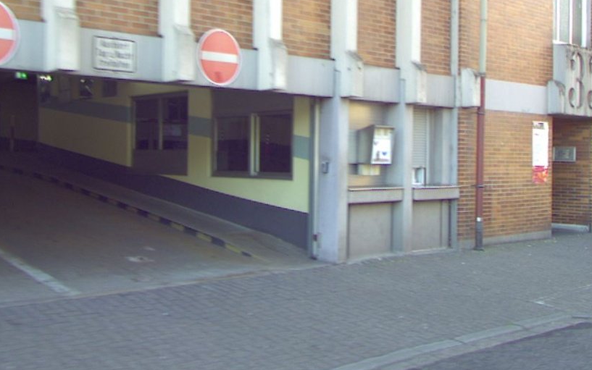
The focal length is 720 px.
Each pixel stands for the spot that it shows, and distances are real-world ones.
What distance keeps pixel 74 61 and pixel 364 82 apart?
395 centimetres

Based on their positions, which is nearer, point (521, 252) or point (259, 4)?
point (259, 4)

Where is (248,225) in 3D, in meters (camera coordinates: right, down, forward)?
(-0.73, 0.58, 10.78)

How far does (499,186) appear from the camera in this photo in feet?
38.2

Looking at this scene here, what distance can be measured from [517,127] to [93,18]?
7533 millimetres

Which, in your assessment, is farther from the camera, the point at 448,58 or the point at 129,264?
the point at 448,58

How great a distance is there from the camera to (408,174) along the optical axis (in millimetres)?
10149

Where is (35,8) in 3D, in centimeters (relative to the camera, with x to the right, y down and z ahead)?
(-244, -159, 649)

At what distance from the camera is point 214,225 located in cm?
1060

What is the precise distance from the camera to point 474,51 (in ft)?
36.4

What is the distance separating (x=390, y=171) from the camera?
33.8ft

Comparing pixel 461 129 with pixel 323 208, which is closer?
pixel 323 208

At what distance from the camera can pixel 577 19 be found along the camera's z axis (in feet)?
44.6

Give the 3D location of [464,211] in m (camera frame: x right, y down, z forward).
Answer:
(2.51, 0.37, 11.10)

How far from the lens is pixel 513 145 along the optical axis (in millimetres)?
11894

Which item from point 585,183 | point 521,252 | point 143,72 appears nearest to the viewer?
point 143,72

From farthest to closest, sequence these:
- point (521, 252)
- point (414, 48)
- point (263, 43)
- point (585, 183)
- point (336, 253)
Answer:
point (585, 183)
point (521, 252)
point (414, 48)
point (336, 253)
point (263, 43)

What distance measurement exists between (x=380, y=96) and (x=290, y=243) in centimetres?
230

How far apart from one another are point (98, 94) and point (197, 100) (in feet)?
11.5

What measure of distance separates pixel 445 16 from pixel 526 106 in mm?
2359

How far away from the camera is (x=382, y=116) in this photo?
1022 centimetres

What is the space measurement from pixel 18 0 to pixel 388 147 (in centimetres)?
528

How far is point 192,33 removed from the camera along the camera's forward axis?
7755mm
